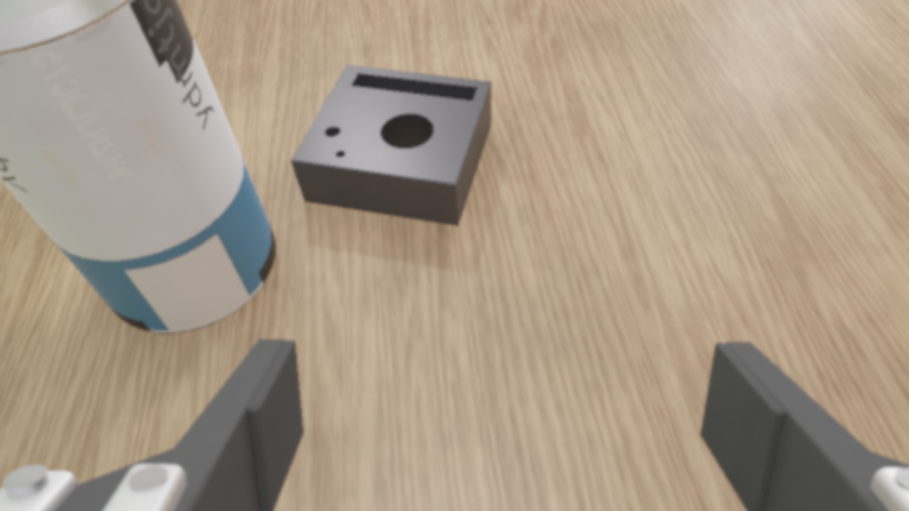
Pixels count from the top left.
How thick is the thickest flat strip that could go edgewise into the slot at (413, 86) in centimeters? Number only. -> 1
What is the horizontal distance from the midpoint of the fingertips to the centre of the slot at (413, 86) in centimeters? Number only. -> 18
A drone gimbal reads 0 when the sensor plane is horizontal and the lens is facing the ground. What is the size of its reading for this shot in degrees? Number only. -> 39
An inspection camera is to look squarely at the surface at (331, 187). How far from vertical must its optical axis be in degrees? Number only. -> 90
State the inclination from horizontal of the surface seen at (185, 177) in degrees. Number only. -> 90
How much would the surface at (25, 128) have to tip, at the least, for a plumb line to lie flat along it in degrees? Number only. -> 0
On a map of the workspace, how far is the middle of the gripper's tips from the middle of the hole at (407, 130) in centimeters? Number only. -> 15
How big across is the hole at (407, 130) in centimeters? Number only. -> 2
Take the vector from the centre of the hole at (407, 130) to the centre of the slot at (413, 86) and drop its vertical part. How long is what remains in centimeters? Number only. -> 3
